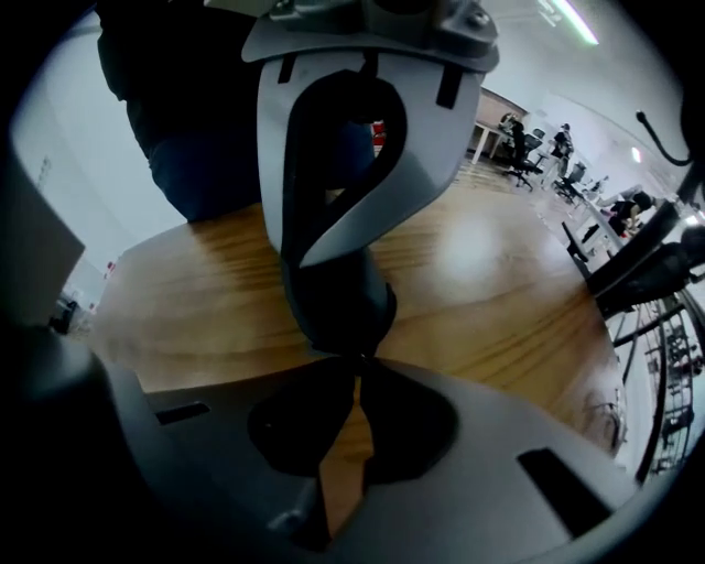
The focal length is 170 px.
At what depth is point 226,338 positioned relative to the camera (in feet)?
0.422

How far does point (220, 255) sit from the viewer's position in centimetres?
18.4

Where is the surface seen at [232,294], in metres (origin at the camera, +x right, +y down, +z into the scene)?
(-0.135, 0.021, 0.153)

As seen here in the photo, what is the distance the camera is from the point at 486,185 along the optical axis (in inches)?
77.00

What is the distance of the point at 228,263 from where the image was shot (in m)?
0.175

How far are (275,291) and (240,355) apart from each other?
69 millimetres

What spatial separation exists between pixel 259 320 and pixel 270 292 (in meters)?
0.029

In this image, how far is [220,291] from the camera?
0.155m

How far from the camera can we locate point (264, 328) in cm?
13.6

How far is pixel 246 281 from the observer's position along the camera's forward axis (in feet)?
0.532

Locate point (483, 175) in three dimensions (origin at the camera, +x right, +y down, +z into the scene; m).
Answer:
(2.104, -1.684, 2.164)

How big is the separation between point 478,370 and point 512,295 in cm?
10.4

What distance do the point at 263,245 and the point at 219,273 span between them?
0.216 ft

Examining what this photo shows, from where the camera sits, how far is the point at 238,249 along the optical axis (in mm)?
187

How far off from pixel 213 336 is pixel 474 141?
4686 millimetres

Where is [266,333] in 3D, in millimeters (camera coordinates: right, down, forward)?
(-83, 52, 134)

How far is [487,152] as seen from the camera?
2881 mm
